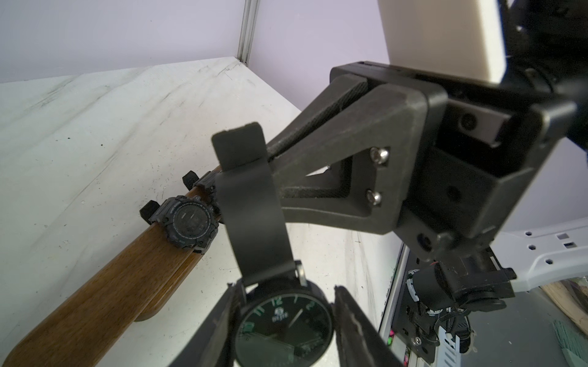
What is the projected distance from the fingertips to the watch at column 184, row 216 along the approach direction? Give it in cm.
Approximately 11.9cm.
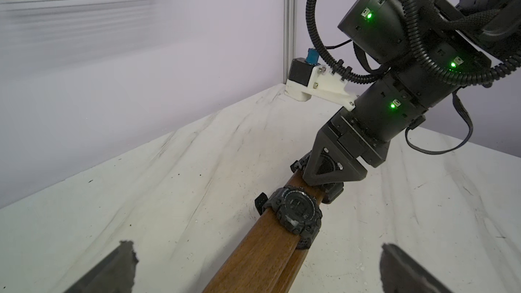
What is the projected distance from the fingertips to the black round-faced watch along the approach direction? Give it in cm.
Approximately 14.7cm.
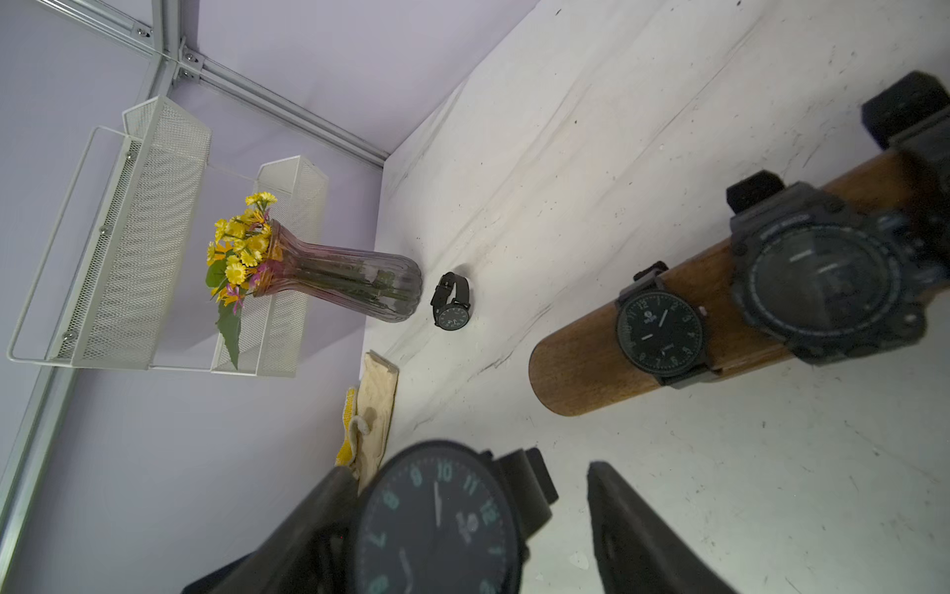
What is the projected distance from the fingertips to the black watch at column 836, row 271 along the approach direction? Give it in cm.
Approximately 4.8cm.
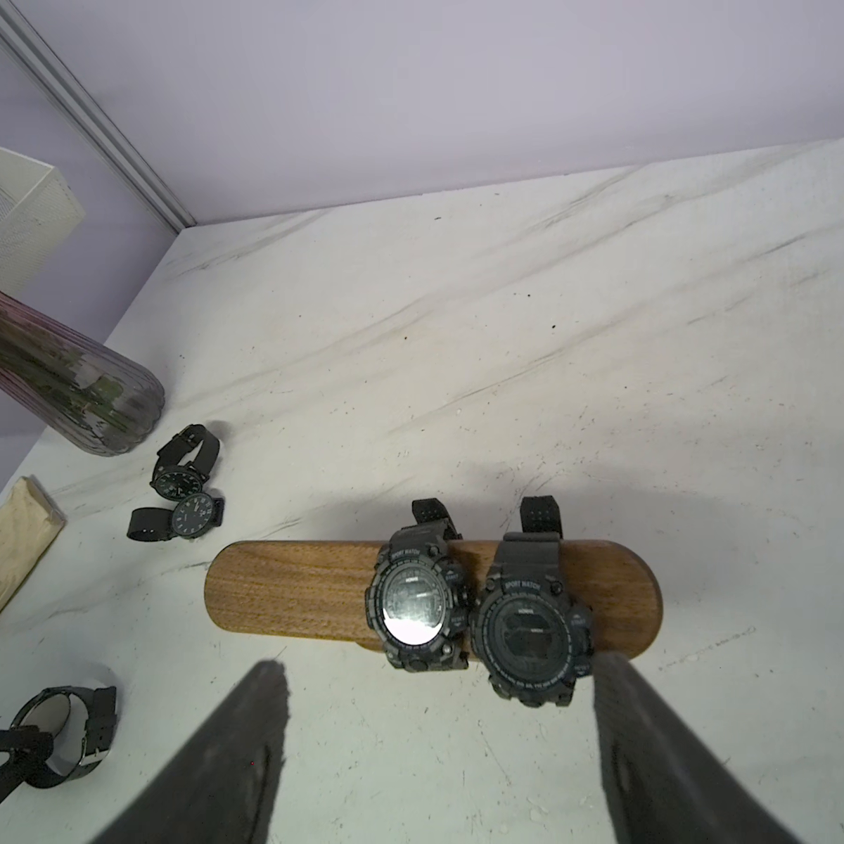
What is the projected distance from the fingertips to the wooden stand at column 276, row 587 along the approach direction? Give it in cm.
Approximately 13.8cm.
